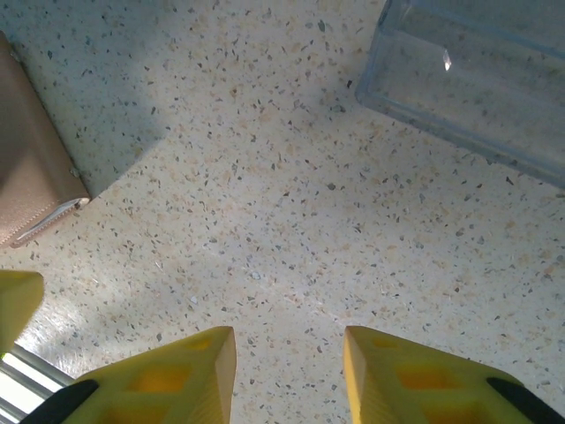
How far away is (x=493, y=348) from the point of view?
0.535 ft

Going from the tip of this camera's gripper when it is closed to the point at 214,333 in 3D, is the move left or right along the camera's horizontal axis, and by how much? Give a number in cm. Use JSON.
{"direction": "left", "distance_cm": 1.8}

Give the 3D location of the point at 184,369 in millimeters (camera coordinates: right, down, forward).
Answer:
(-20, 31, 69)

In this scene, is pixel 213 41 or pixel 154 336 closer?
pixel 213 41

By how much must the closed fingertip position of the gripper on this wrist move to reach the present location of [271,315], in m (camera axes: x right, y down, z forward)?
(-0.008, 0.020, 0.095)

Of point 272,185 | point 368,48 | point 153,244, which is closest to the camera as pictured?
point 368,48

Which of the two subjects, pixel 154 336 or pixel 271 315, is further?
pixel 154 336

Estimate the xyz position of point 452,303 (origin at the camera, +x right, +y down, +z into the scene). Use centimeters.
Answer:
(8.1, 4.2, 16.5)

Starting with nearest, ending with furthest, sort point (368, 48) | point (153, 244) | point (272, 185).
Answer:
point (368, 48) < point (272, 185) < point (153, 244)

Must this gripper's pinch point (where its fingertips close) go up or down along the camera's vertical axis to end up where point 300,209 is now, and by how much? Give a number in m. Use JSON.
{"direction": "up", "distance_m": 0.038}

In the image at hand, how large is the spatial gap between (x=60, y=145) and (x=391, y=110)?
18.1 centimetres

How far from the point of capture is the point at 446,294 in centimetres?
16.5

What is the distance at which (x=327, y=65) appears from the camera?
0.161 m

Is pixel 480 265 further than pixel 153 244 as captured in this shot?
No

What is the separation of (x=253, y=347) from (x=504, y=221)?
14.2cm

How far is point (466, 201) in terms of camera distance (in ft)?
0.512

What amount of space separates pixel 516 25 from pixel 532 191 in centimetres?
6.9

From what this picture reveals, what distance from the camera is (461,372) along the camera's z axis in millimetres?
65

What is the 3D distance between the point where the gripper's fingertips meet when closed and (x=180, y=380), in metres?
0.032

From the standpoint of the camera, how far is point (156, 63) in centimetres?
18.1

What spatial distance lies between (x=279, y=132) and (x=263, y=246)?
0.059m

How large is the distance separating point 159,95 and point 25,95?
7.5cm

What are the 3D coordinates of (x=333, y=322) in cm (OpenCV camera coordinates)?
(2.6, 5.6, 18.0)

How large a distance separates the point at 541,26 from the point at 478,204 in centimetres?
7.5

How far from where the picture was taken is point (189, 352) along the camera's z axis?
0.244 ft

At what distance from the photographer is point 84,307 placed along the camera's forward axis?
21.8 cm

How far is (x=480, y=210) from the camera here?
0.509 feet
